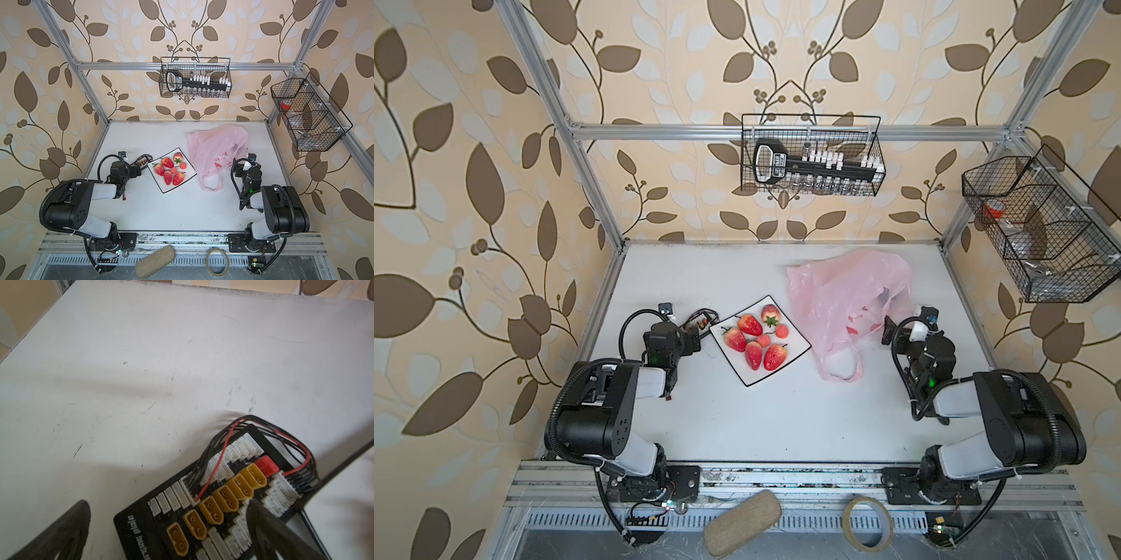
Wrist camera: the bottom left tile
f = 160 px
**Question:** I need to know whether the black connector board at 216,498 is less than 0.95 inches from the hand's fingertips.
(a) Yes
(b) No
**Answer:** b

